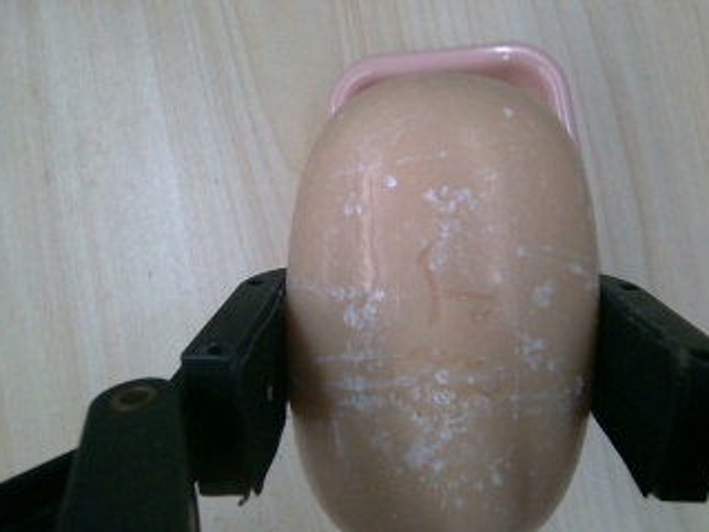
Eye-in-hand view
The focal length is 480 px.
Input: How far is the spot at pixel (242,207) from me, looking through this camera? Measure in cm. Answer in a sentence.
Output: The spot at pixel (242,207) sits 20 cm from the camera.
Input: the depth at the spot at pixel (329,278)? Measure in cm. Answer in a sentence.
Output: The spot at pixel (329,278) sits 8 cm from the camera.
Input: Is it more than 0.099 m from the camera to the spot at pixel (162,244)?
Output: yes
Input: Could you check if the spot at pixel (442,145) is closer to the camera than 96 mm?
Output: yes
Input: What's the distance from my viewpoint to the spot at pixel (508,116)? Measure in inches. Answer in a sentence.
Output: From the viewpoint of this photo, the spot at pixel (508,116) is 3 in away.
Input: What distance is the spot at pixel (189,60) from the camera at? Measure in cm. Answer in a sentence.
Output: The estimated depth of the spot at pixel (189,60) from the camera is 20 cm.
